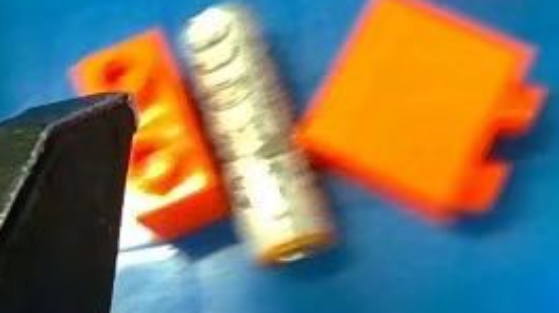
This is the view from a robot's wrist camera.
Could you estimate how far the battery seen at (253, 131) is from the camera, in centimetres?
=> Around 15.2 centimetres.
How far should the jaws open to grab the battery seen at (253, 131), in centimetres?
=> About 1.6 centimetres across.
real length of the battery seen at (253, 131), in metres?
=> Approximately 0.051 metres.
